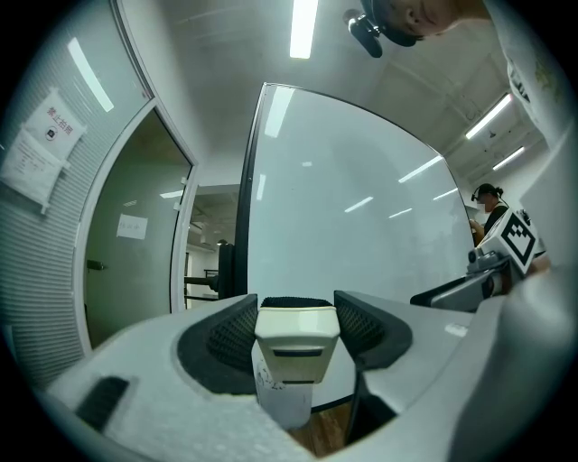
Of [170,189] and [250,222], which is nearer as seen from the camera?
[250,222]

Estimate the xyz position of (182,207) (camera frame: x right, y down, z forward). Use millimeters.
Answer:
(-1202, -241, 1270)

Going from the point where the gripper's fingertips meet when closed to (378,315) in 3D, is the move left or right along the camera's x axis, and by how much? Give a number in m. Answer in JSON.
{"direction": "right", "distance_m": 0.033}

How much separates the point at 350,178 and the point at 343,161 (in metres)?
0.049

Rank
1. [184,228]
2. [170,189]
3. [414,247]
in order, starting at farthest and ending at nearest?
[184,228]
[170,189]
[414,247]

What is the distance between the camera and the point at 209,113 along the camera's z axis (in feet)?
4.431

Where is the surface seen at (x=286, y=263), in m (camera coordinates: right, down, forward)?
(-0.007, 0.052, 0.202)

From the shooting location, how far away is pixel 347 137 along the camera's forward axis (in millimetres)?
318

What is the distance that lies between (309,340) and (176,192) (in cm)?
175.9

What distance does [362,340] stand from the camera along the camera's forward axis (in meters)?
0.056

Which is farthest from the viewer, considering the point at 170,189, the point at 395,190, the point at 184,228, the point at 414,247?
the point at 184,228

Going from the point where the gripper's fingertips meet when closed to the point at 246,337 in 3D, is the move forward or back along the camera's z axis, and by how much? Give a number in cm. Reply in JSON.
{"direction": "back", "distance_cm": 4.1}

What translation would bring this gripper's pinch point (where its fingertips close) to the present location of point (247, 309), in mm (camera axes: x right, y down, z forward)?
(-35, -4, -36)

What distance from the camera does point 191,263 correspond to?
3.799 metres

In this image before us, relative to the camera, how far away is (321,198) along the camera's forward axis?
244 millimetres

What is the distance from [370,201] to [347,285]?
0.185m

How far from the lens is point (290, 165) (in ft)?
0.824

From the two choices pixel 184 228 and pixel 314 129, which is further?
pixel 184 228

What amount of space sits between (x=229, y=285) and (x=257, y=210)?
120 mm

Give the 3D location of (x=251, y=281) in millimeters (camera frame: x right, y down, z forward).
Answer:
(-57, 74, 185)

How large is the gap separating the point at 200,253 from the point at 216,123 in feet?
12.601

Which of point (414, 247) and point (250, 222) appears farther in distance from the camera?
point (414, 247)

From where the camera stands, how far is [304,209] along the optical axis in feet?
0.760

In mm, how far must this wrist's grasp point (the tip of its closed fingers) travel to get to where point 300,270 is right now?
94

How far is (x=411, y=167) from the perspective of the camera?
367 millimetres

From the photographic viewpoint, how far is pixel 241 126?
65.09 inches

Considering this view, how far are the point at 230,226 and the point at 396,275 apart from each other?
13.518ft
